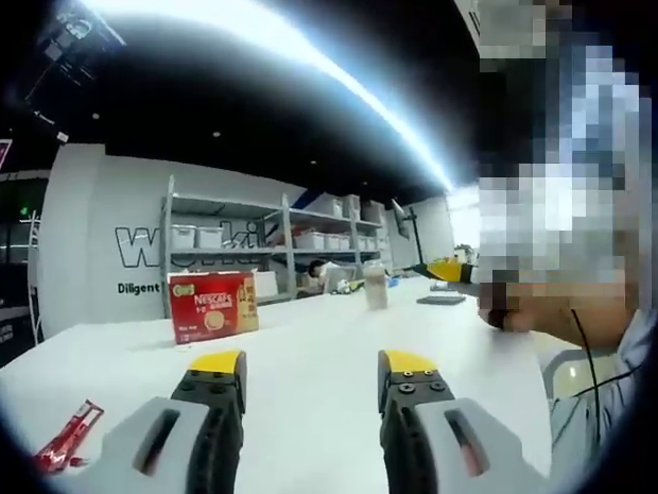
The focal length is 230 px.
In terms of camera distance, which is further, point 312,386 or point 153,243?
point 153,243

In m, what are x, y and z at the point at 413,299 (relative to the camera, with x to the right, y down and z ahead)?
(0.322, 0.196, 0.793)

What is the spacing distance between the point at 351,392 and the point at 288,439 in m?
0.100

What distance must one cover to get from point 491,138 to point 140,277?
18.592 ft

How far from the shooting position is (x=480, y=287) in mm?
266

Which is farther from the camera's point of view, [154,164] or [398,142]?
[398,142]

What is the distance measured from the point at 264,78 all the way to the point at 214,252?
1.825 metres

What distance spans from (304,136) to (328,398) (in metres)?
3.014

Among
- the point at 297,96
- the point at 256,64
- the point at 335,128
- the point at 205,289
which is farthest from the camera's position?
the point at 335,128

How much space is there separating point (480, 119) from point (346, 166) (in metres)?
2.455

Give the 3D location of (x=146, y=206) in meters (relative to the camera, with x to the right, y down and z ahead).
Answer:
(-2.180, -0.496, 1.998)

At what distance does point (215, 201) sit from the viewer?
7.217 ft

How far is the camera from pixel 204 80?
1.389 meters

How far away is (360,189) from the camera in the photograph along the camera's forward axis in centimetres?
472.0

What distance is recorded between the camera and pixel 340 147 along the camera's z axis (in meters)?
3.100

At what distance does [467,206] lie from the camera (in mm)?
4578

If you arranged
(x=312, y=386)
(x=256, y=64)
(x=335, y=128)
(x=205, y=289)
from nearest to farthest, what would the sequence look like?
(x=312, y=386)
(x=205, y=289)
(x=256, y=64)
(x=335, y=128)

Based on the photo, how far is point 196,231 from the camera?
204.5 cm

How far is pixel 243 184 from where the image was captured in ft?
10.354

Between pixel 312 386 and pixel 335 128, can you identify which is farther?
pixel 335 128

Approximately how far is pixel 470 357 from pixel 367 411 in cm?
16.3

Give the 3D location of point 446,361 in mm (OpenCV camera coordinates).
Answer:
(158, 151, 239)

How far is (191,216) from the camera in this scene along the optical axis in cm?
242.0
